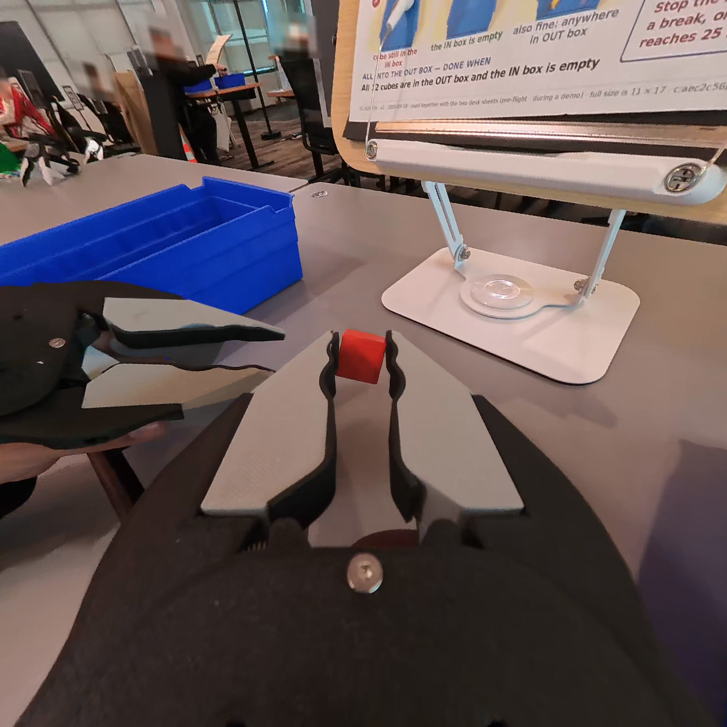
Query: What is the depth value of the red cube @ (359, 359)? Tell me briefly.
Result: Maybe 14.4 cm.
Query: distance from camera to the blue box @ (219, 243)? Tell me briefly.
Result: Looks like 30.4 cm.
Query: What is the distance between the camera and the white stand @ (512, 313)? Answer in a sentence.
Result: It's roughly 30.3 cm from the lens.
